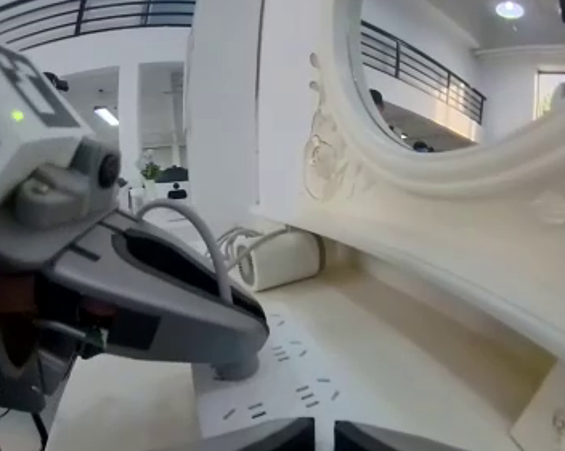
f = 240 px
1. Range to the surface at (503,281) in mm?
123 millimeters
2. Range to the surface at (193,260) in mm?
147 millimeters
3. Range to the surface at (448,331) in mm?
199 millimeters
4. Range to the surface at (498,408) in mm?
97 millimeters
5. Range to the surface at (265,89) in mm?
898 millimeters
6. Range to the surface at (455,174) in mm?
226 millimeters
